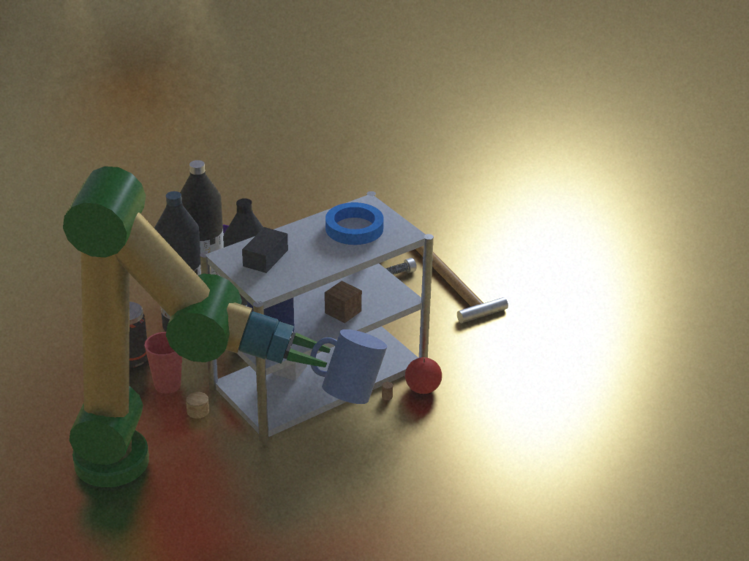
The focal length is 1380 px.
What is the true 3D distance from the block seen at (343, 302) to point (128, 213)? 1.8 ft.
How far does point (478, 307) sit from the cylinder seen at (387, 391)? 1.1 ft.
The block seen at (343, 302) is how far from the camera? 8.4 ft.
